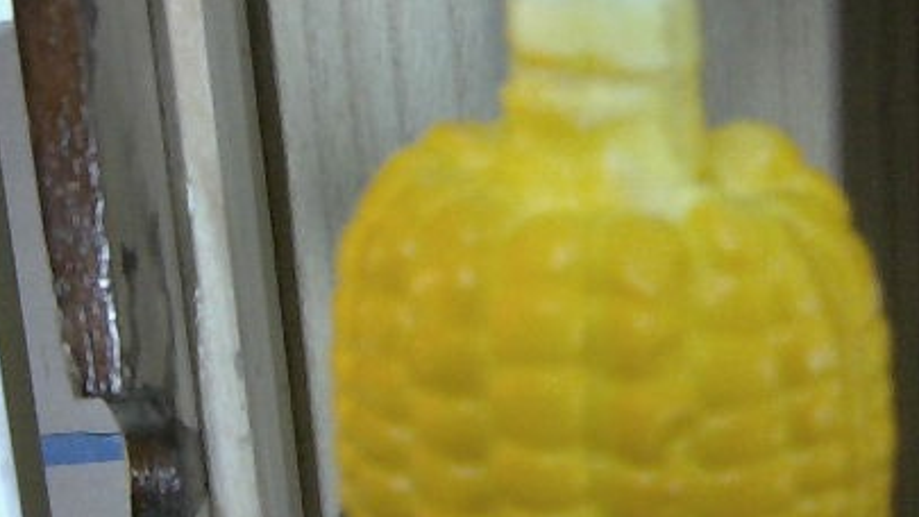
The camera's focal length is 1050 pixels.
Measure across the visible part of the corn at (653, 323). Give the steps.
Real size ≈ 5.8 cm
Edge pixels: (336, 323), (883, 323)
Size in the image = 883 − 336 = 547 px
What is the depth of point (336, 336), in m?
0.113
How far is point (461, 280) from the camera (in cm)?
10.1
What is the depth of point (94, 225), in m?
0.155
